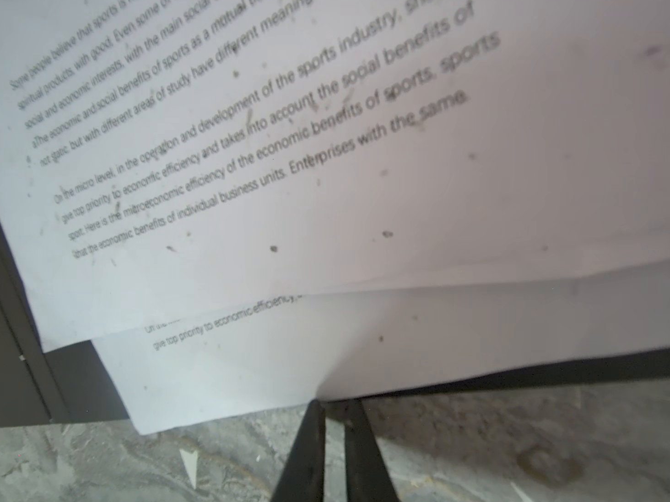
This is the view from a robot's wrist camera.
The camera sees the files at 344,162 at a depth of 7.7 cm.
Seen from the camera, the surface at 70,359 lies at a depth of 14.0 cm.
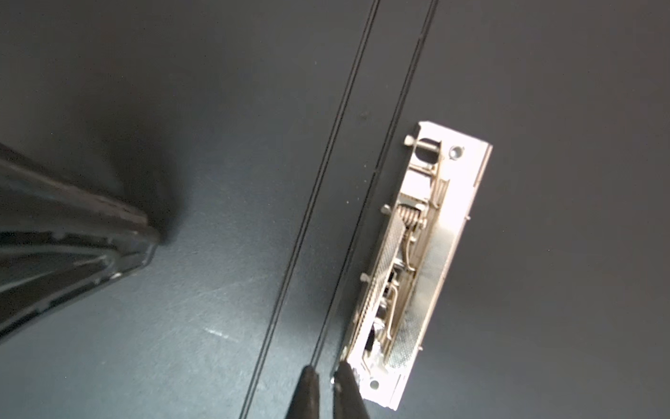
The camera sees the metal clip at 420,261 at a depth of 11.7 cm.
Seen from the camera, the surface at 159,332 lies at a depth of 12.4 cm.
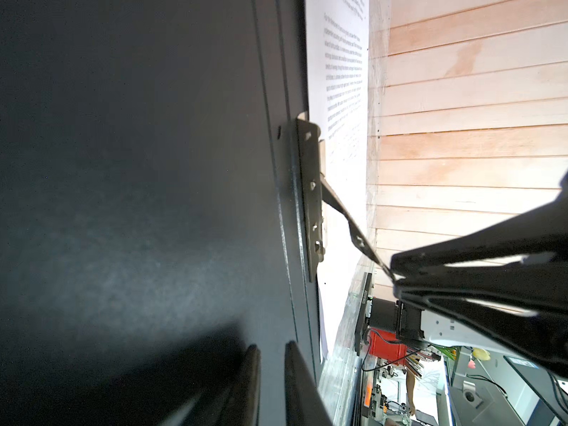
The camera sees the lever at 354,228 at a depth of 13.7 cm.
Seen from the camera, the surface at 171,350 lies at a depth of 5.9 cm.
